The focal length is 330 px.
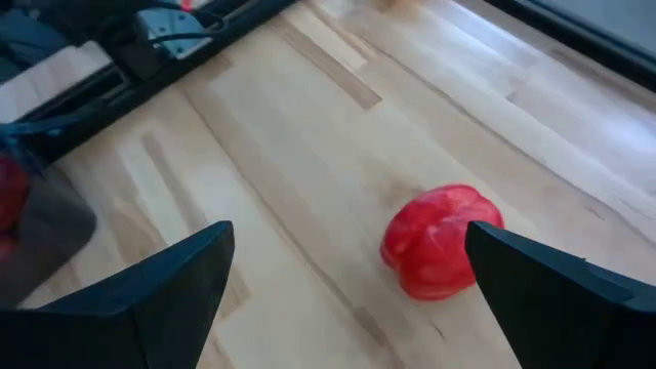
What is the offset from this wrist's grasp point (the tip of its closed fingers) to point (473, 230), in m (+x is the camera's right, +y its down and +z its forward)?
(0.036, -0.004, -0.005)

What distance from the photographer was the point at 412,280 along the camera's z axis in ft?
0.726

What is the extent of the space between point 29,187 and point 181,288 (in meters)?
0.299

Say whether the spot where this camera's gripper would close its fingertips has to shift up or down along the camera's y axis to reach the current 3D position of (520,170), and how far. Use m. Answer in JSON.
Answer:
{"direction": "up", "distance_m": 0.031}

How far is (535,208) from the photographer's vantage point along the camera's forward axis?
28.6 centimetres

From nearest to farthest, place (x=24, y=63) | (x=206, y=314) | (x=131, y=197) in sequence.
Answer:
(x=206, y=314)
(x=131, y=197)
(x=24, y=63)

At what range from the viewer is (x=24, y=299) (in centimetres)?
31.9

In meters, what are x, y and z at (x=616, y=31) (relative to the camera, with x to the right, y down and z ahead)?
(0.296, -0.156, 0.336)

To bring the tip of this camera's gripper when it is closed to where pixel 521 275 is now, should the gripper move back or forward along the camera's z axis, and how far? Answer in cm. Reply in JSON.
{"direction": "back", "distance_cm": 2.8}

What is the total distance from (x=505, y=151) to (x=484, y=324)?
0.522 feet

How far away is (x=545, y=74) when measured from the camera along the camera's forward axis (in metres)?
0.344

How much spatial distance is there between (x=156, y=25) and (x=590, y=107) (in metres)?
0.478

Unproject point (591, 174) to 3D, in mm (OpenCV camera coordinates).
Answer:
(236, -8, 291)

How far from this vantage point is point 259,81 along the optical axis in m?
0.399

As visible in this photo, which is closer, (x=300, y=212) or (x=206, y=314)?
(x=206, y=314)

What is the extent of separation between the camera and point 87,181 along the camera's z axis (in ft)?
1.218

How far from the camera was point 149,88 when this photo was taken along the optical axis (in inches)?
15.99

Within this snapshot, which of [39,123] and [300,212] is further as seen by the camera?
[39,123]

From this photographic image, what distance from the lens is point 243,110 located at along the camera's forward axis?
383 millimetres

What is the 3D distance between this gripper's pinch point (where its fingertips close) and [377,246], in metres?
0.190

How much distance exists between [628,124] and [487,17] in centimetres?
18.8

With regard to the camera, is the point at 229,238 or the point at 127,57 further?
the point at 127,57

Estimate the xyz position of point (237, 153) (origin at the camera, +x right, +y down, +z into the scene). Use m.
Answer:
(-0.096, -0.033, 0.358)

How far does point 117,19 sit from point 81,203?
19.3 centimetres

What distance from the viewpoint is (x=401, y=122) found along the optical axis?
1.130 ft

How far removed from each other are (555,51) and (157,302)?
1.430 feet

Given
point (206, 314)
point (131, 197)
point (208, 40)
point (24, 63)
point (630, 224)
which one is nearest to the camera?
point (206, 314)
